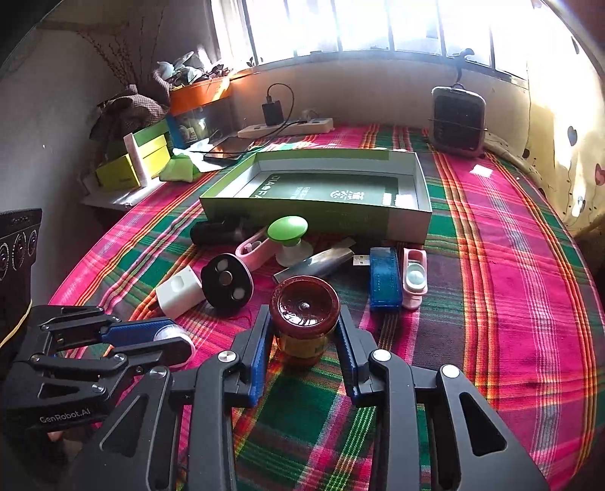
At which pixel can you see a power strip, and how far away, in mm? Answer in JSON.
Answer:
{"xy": [290, 130], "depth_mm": 527}

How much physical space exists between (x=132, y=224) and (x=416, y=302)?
0.423 meters

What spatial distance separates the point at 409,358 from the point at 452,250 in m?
0.113

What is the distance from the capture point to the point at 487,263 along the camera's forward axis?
16.0 centimetres

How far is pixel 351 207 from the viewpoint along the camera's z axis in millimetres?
191

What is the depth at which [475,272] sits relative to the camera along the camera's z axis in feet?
0.516

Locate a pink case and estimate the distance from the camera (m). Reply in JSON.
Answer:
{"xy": [414, 275], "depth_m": 0.143}

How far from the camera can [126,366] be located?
90 millimetres

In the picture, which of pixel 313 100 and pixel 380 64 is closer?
pixel 380 64

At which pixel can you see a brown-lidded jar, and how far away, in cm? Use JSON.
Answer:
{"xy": [305, 308], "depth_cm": 9.9}

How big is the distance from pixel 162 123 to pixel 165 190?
31.7 centimetres

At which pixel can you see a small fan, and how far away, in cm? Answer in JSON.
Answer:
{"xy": [458, 121], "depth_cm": 30.3}

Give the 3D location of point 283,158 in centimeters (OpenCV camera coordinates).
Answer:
(-2.6, -14.5, 33.6)

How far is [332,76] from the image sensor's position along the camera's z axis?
0.502m

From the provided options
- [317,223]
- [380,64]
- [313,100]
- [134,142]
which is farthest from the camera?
[313,100]

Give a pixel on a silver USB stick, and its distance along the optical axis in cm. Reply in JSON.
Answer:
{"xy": [317, 262], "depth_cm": 18.3}

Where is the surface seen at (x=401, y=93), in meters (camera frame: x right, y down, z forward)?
(0.262, -0.417, 0.459)

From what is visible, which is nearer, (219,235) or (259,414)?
(259,414)

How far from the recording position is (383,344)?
0.440 ft

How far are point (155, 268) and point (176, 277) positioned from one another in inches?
2.88

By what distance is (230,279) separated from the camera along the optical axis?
16.4cm

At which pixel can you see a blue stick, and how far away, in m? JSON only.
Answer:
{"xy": [385, 278], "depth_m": 0.156}

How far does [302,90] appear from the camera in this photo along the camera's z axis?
562 millimetres
